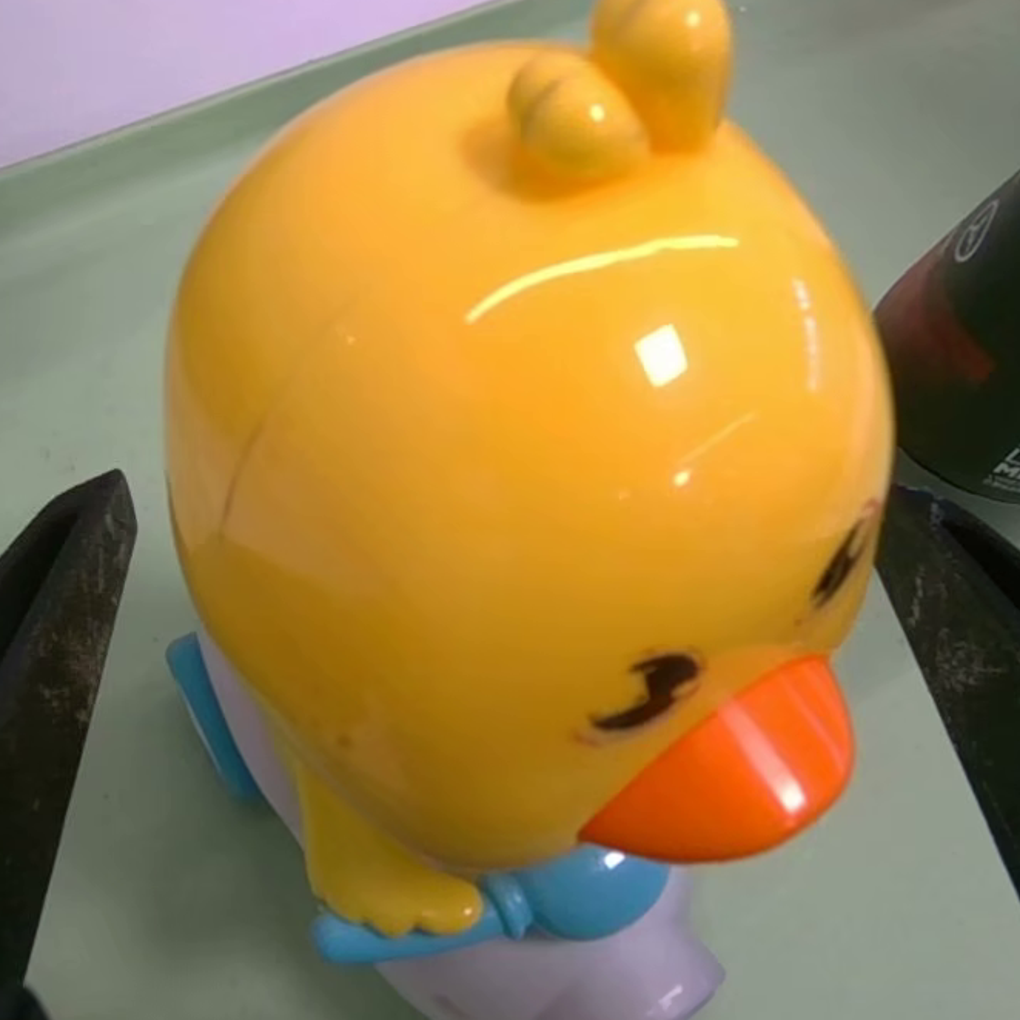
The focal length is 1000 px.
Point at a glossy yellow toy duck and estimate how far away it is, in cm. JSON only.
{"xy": [535, 436], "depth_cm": 5.2}
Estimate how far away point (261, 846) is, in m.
0.15
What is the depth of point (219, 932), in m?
0.14
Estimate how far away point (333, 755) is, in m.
0.07
